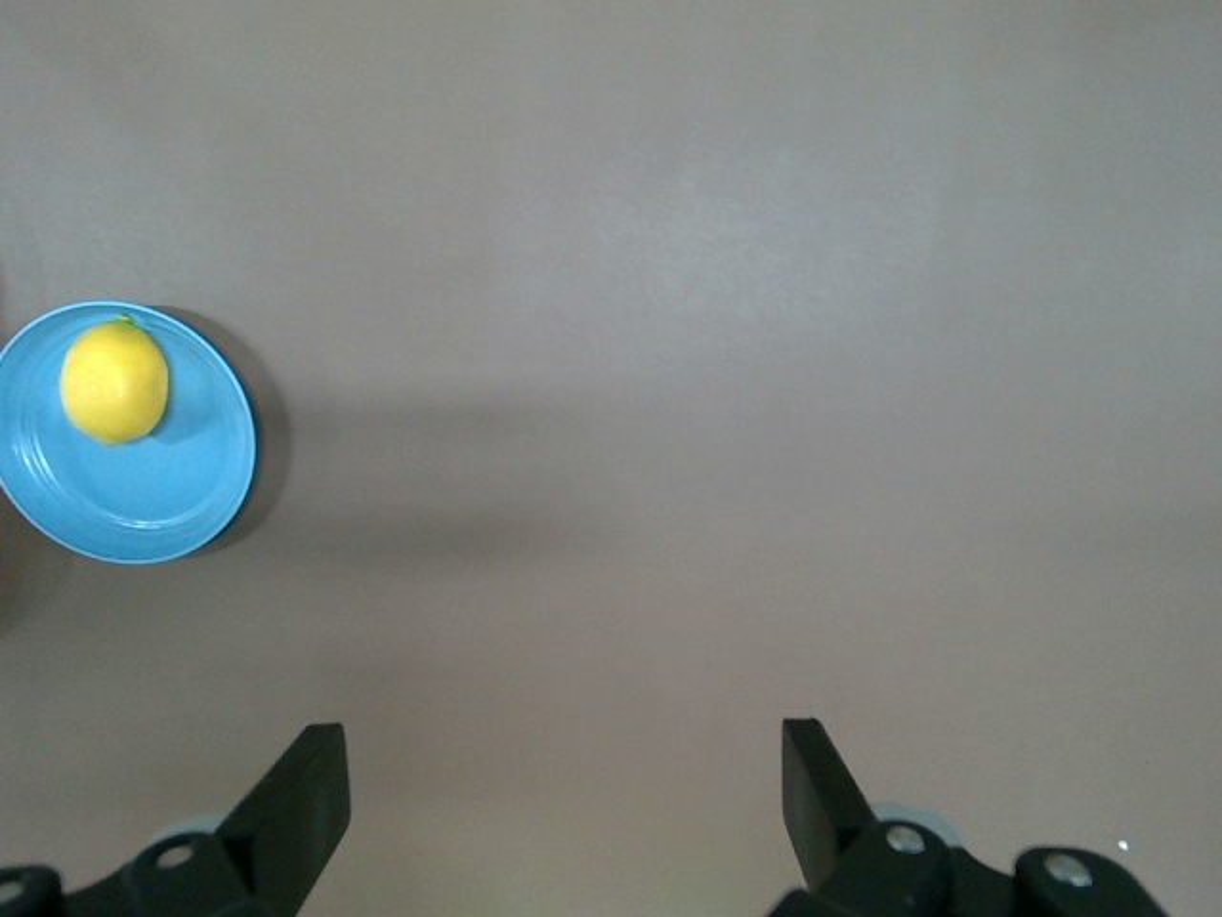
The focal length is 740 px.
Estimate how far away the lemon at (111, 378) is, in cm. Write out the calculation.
Physical size ~ 8.0 cm
Edge pixels: (92, 329), (136, 439)
Size in pixels = sqrt((136 - 92)**2 + (439 - 329)**2) = 118 px
Distance from the camera = focal length * physical size / size in pixels = 740 * 8.0 / 118 = 50.2 cm
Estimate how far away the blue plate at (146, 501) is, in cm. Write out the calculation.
Physical size ~ 19.5 cm
Edge pixels: (127, 304), (127, 562)
Size in pixels = 562 - 304 = 258 px
Distance from the camera = focal length * physical size / size in pixels = 740 * 19.5 / 258 = 55.9 cm
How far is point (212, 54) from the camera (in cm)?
51.9
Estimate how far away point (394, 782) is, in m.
0.629
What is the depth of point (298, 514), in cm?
58.4
